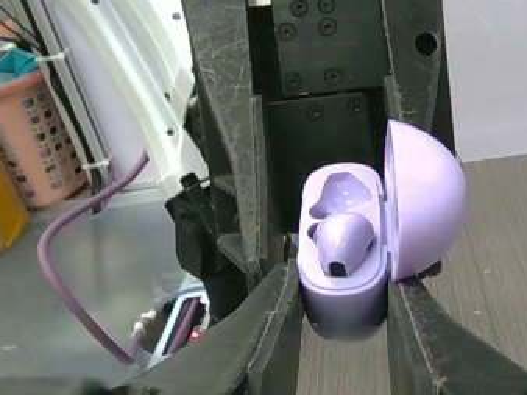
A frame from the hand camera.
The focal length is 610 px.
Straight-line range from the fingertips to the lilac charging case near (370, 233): 1.6 centimetres.
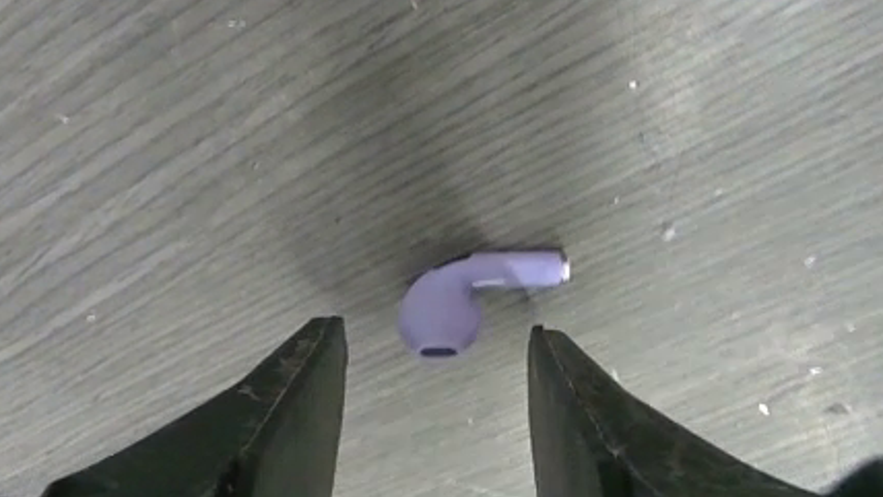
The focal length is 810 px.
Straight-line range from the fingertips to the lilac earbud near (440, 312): 0.5 centimetres.
